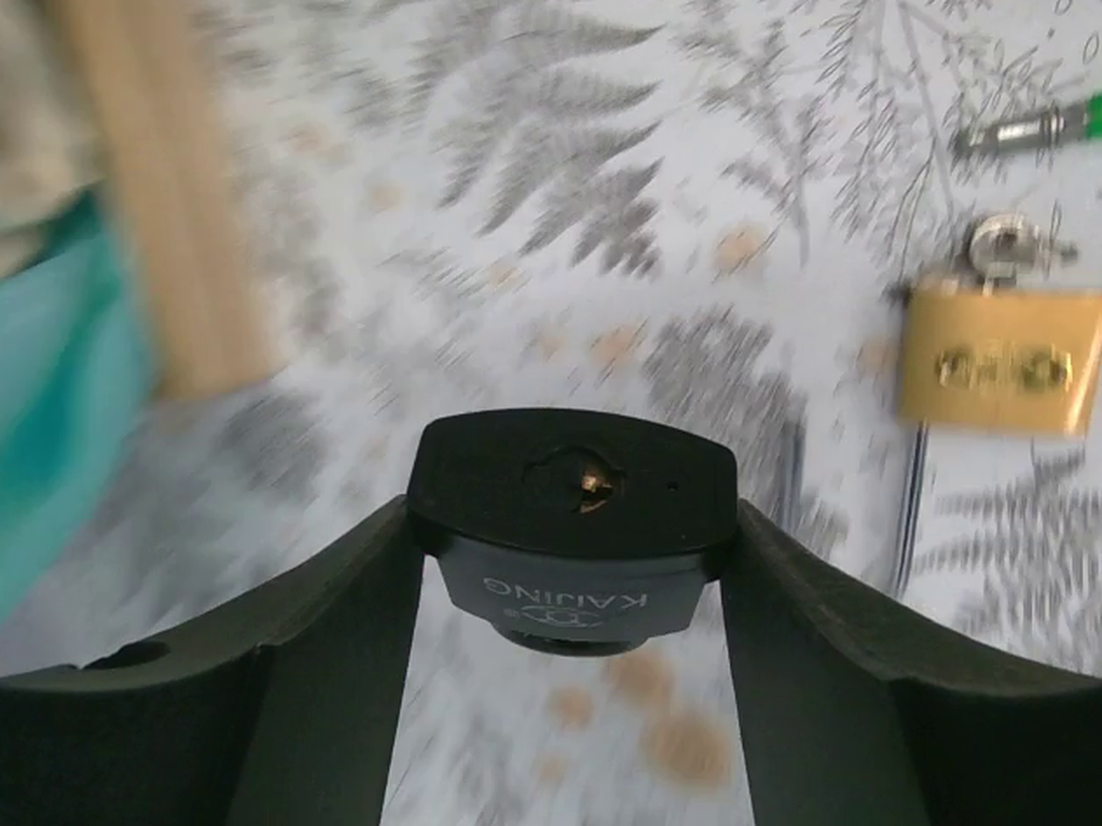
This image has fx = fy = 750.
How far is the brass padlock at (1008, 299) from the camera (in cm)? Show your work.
Actual span ~ 6.7 cm
Endpoints: (998, 431), (1015, 217)
Apparent span = sqrt((1015 - 998)**2 + (431 - 217)**2) = 215 px
Distance = focal length * actual span / apparent span = 750 * 6.7 / 215 = 23.4 cm
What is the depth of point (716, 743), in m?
0.318
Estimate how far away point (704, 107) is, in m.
0.254
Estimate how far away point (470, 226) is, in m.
0.290
